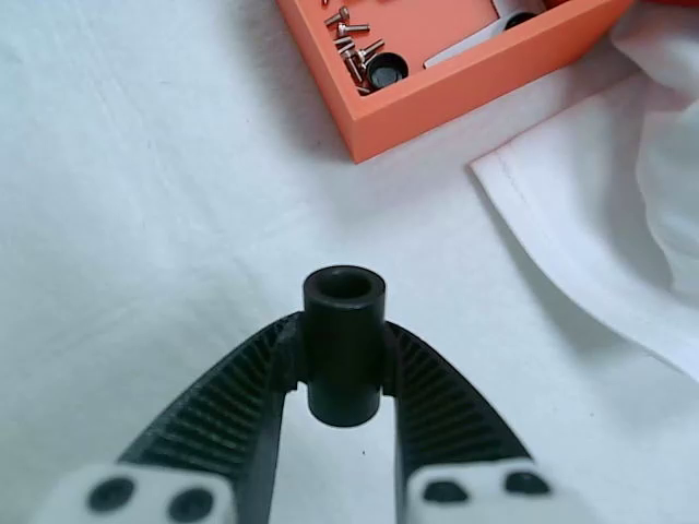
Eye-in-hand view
Q1. Need the farther of the black sleeve seen at 343,341 and the spot at pixel 38,369 from the camera. Reply in plain English.
A1. The spot at pixel 38,369 is more distant.

Q2. Which one is deeper in the image, the spot at pixel 353,115 or the spot at pixel 619,50? Reply in plain English.
A2. My answer is the spot at pixel 619,50.

Q3. I'd like the distance from the camera to the spot at pixel 16,408. In cm, please. Reply in plain English.
A3. Roughly 19.1 centimeters from the viewpoint.

Q4. How far does the spot at pixel 528,221 lie from the point of view of this shot (cm)? Reply in plain English.
A4. That's 18.9 centimeters.

Q5. depth from camera for the spot at pixel 237,457
In cm, please. Reply in plain English.
A5. Its depth is about 8.5 centimeters.

Q6. What distance separates the spot at pixel 107,435 from the camera (cm)? Reply in plain English.
A6. The spot at pixel 107,435 sits about 18.9 centimeters away.

